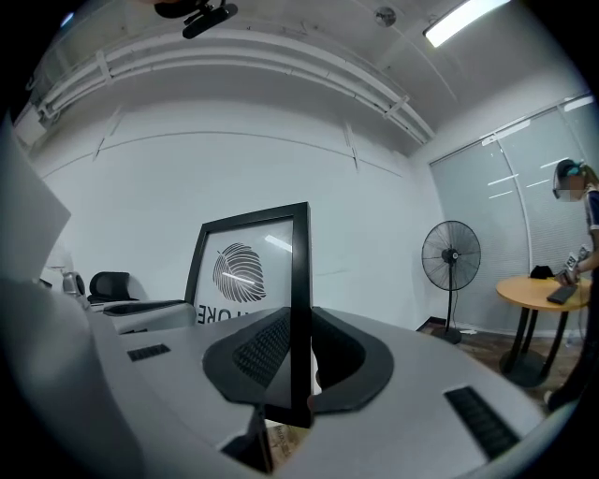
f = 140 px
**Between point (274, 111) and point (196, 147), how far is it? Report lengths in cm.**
Approximately 80.3 cm.

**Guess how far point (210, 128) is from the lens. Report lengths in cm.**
About 83.1 cm from the camera.

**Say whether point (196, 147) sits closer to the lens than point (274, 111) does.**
Yes

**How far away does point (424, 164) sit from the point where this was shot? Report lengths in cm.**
Roughly 165.0 cm.

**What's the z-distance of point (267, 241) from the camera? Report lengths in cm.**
13.6 cm from the camera.

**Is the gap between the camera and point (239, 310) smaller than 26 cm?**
Yes

